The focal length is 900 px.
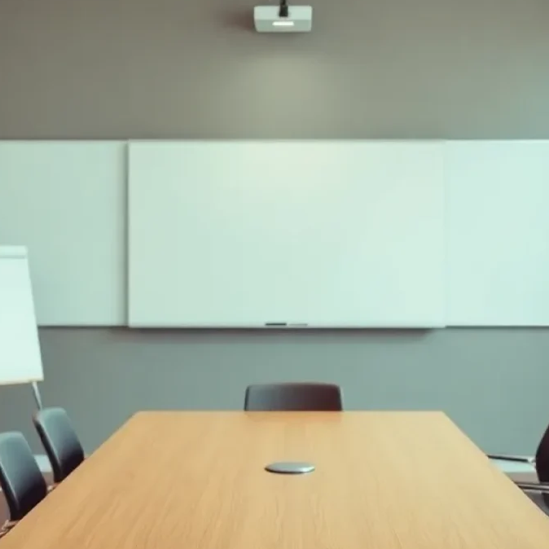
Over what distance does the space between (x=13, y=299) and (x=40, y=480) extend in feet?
9.25

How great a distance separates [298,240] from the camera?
6.45 meters

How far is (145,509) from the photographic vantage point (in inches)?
101

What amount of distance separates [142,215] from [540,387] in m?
3.14

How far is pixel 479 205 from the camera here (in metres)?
6.45

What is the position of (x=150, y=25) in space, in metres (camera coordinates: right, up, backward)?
(-0.90, 1.80, -6.57)

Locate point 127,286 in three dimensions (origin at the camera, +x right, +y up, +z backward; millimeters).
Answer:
(-1059, -86, -6455)

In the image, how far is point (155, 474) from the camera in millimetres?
3028

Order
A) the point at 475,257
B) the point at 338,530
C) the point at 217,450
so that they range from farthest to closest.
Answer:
1. the point at 475,257
2. the point at 217,450
3. the point at 338,530

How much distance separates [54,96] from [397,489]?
15.4 ft

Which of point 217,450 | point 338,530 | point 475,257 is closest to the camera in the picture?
point 338,530

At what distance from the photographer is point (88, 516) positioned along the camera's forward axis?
250 centimetres

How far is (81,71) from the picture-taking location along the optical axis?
6559mm

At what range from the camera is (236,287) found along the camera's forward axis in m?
6.43

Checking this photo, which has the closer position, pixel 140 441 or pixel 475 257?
pixel 140 441

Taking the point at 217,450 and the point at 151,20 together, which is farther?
the point at 151,20

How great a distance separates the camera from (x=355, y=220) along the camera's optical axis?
6.44 meters

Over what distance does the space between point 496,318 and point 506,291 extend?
0.21 m

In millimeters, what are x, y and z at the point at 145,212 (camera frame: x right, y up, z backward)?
(-927, 446, -6455)

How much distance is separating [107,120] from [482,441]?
359cm

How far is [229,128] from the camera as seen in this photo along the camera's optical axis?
6.53m

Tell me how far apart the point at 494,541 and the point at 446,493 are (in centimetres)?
50

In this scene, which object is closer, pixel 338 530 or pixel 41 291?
pixel 338 530
